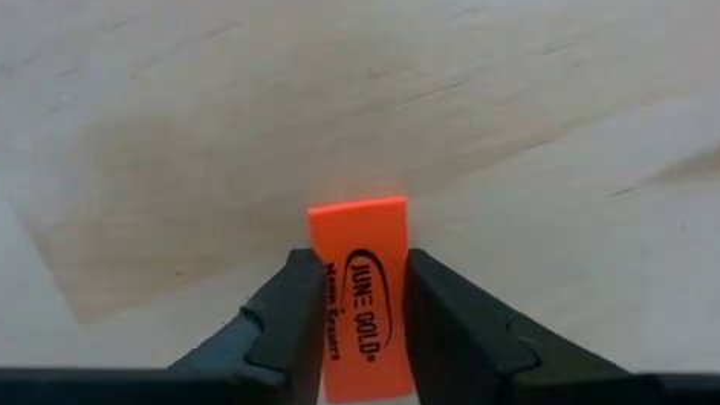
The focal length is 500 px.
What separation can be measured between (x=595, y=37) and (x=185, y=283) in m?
0.086

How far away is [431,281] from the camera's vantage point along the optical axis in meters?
0.089

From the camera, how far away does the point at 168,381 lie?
0.111ft

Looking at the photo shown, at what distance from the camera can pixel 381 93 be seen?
0.086 m

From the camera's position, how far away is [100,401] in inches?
1.32

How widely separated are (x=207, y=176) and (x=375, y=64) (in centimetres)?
3.6

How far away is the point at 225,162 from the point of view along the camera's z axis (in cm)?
8.7

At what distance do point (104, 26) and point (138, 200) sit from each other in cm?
3.0

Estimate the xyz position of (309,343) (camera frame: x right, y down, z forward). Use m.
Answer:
(-0.008, 0.021, 0.074)

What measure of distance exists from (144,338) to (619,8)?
0.105 metres

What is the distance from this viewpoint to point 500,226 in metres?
0.095

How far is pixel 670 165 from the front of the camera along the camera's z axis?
9.5cm

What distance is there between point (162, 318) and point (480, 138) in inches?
2.70

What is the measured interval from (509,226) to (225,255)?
0.175 feet

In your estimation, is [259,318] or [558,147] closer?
[259,318]

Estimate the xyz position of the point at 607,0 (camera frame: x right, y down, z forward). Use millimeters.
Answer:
(42, -34, 85)

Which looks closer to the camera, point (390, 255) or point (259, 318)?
point (259, 318)

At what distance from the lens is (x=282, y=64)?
83 mm

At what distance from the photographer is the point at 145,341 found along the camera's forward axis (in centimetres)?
9.5

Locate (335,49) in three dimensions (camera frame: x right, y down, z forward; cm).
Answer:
(-0.4, -2.6, 8.3)
